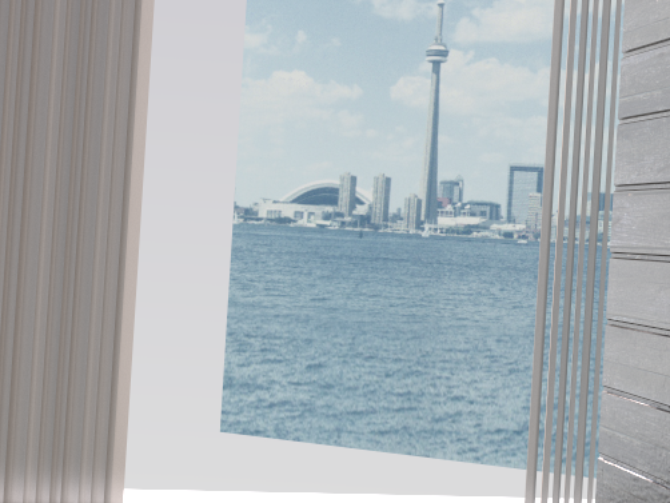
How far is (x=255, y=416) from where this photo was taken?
33.6m

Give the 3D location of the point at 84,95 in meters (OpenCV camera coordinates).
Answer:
(-0.54, -0.33, 2.50)

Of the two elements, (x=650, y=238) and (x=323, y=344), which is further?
(x=323, y=344)

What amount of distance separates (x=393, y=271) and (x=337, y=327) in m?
2.23

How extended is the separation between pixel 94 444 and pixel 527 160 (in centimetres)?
2957

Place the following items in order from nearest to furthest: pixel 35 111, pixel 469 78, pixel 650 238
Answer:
pixel 650 238 < pixel 35 111 < pixel 469 78

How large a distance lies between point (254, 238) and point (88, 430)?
31196mm

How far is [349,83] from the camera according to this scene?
32.9 m

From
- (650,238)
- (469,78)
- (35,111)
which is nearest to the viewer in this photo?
(650,238)

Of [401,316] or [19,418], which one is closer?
[19,418]

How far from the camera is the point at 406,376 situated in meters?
32.3

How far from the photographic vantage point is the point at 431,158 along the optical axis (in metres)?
32.2

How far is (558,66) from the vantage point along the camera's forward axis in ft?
8.96

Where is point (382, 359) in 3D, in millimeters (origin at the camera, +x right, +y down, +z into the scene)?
(1283, 2949, 32529)

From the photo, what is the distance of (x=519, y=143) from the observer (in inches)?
1239

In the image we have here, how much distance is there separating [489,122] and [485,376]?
267 inches

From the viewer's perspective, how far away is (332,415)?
32.9m

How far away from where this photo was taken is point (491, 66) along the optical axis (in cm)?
3169

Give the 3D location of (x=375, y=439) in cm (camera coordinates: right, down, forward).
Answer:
(110, 514, 3258)

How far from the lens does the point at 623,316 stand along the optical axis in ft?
7.20

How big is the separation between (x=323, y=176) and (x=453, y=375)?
6521 millimetres

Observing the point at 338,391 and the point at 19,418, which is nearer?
the point at 19,418

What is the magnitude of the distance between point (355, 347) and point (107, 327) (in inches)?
1196
